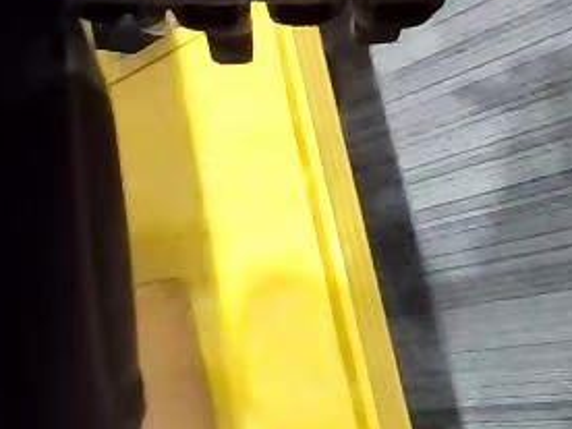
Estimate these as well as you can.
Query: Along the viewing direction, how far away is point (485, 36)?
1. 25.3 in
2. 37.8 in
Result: 1.
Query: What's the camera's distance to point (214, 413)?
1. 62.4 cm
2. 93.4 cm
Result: 1.
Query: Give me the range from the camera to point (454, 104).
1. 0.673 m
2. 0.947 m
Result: 1.
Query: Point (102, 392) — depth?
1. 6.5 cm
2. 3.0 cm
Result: 1.
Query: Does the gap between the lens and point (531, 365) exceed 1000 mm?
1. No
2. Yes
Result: 1.
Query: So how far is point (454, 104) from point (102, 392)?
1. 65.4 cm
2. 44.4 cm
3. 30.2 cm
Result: 1.
